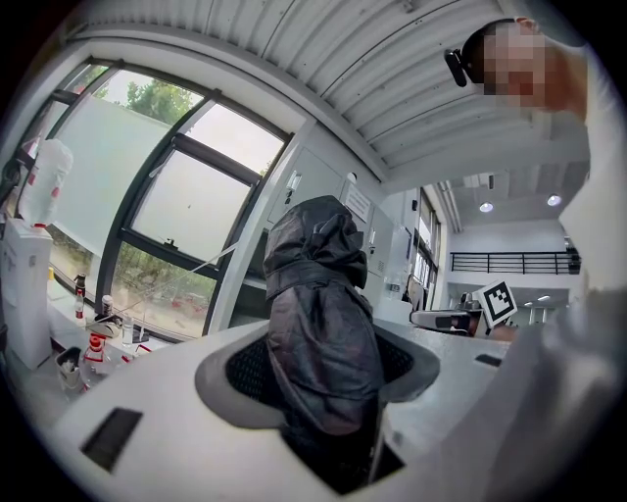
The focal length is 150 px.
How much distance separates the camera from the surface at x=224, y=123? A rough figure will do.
about 101 centimetres
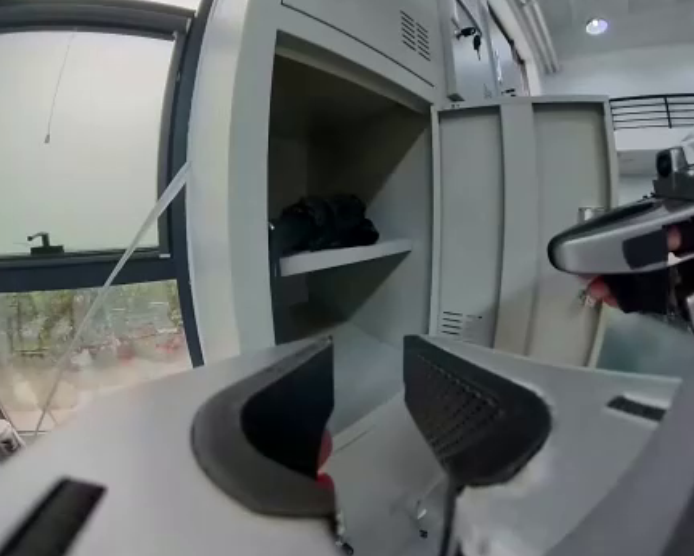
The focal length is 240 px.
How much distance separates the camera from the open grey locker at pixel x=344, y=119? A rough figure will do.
about 39 centimetres
